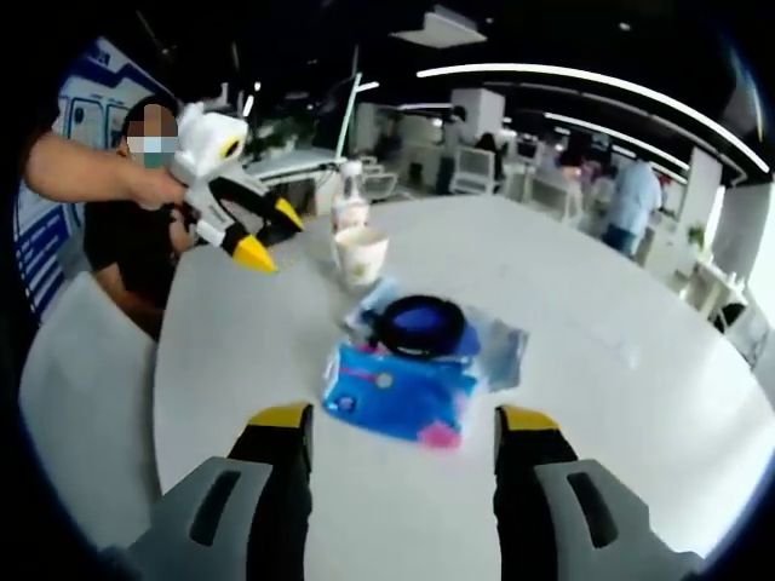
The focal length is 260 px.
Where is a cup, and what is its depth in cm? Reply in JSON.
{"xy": [361, 259], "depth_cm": 32.9}
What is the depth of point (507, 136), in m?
2.93
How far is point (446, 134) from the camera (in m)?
3.08
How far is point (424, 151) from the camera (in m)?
3.83
